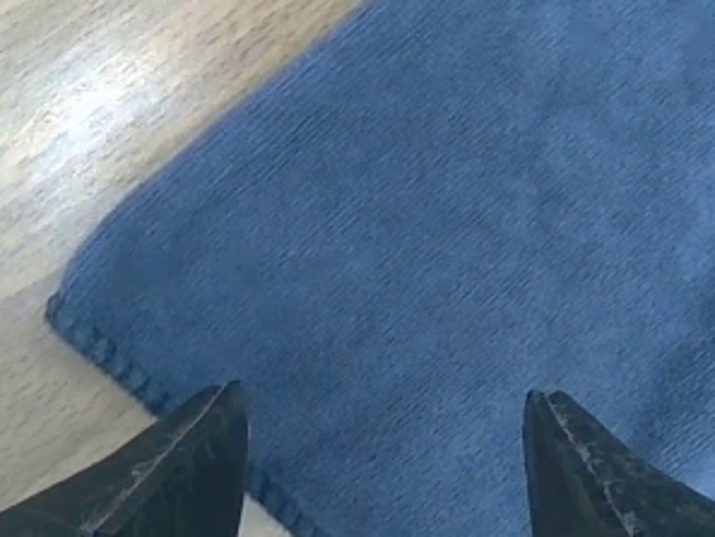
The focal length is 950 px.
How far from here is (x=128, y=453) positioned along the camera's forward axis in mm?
114

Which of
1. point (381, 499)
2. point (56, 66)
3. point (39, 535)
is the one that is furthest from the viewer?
point (381, 499)

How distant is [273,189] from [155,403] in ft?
0.158

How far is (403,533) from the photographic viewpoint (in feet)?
0.650

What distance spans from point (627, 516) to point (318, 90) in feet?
0.364

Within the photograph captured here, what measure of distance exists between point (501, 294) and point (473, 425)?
0.028 m

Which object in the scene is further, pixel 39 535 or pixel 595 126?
pixel 595 126

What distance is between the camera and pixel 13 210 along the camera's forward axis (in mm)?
180

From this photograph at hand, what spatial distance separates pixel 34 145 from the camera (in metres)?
0.178

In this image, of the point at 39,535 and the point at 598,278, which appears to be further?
the point at 598,278

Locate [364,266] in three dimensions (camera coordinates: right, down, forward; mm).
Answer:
(2, 0, 185)

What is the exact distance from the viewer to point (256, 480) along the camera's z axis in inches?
7.56

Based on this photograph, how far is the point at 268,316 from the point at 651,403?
0.083 metres

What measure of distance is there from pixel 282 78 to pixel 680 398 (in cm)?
10.5

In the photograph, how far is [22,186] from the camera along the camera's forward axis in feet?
0.589

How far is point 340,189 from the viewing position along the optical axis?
0.182 meters

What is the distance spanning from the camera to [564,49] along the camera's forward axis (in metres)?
0.180

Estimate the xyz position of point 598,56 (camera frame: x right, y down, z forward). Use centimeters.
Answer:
(4.7, -4.1, 18.1)

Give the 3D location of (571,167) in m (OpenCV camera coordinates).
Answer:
(0.042, -0.020, 0.185)

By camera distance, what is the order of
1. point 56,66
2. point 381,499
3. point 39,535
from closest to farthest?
point 39,535 < point 56,66 < point 381,499

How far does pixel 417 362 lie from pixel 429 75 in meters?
0.056

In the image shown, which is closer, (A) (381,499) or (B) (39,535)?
(B) (39,535)

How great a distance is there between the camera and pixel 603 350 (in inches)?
7.59
